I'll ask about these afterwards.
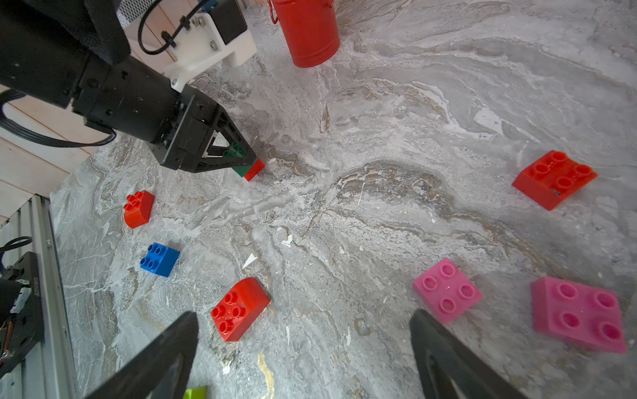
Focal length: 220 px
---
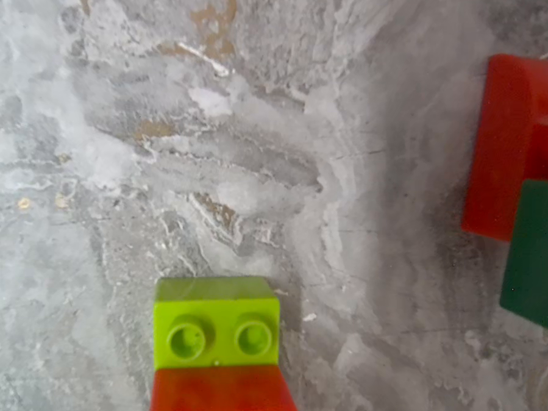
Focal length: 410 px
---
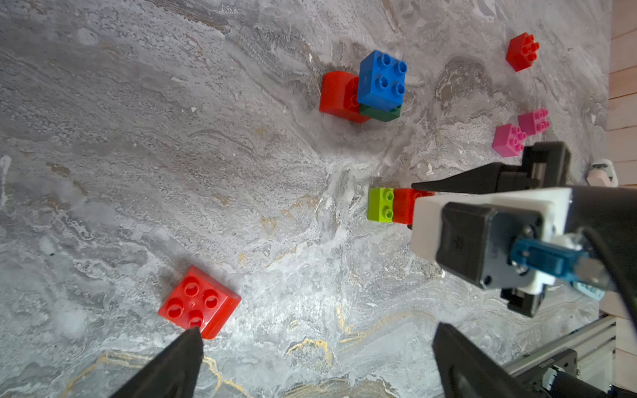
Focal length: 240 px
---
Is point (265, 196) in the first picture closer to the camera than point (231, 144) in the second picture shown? No
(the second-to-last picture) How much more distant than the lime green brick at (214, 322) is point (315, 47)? 0.9 in
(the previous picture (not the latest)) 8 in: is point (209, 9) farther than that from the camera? No
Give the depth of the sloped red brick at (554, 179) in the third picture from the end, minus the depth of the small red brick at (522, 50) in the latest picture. -6.1 in
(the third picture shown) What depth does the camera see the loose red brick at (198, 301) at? 6.6 in
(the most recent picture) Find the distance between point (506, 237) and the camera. 3.8 in
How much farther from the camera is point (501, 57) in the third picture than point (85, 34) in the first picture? 7.8 in
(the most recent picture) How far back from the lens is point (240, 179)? 7.7 in
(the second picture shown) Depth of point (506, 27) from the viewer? 5.1 in
